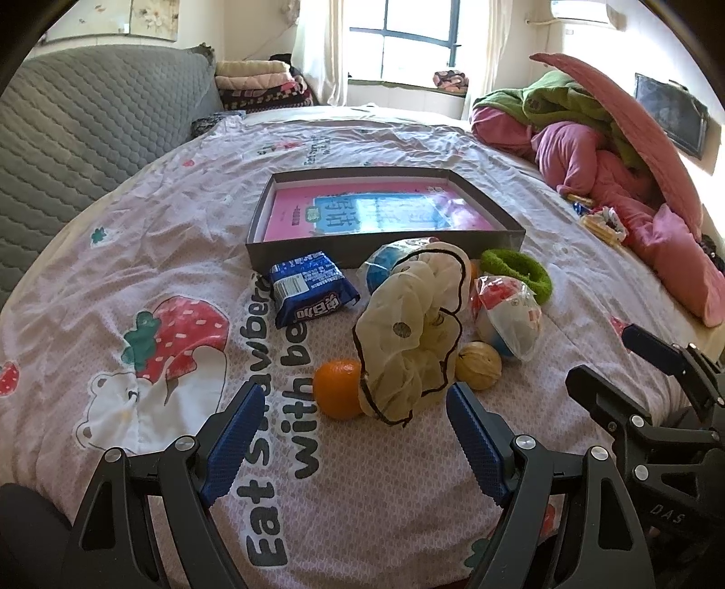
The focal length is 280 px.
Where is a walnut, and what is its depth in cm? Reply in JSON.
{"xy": [479, 365], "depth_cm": 17.0}
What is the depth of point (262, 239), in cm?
28.7
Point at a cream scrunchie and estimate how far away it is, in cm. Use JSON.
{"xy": [411, 336], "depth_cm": 13.4}
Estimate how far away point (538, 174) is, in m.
0.65
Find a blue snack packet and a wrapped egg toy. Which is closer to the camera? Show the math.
Blue snack packet: at (311, 291), depth ≈ 20.6 cm
Wrapped egg toy: at (510, 318), depth ≈ 17.0 cm
Comparison: 17.0 < 20.6
Answer: wrapped egg toy
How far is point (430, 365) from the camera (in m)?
0.17
